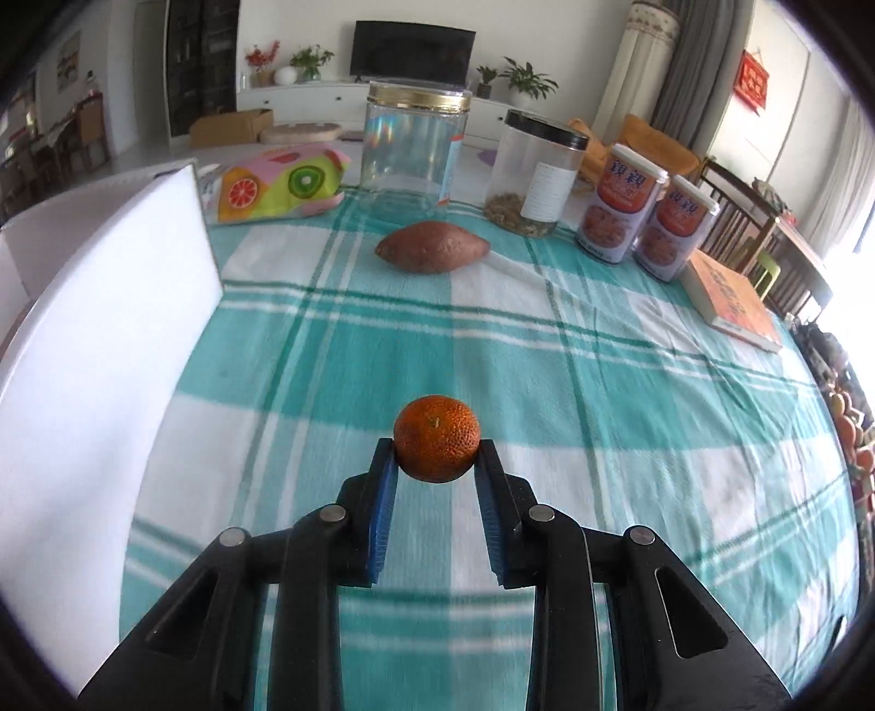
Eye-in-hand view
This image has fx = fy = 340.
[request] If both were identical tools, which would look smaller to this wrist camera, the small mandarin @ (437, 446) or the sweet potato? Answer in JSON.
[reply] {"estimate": "the sweet potato"}
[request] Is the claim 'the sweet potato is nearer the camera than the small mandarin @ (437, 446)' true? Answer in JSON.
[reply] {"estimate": "no"}
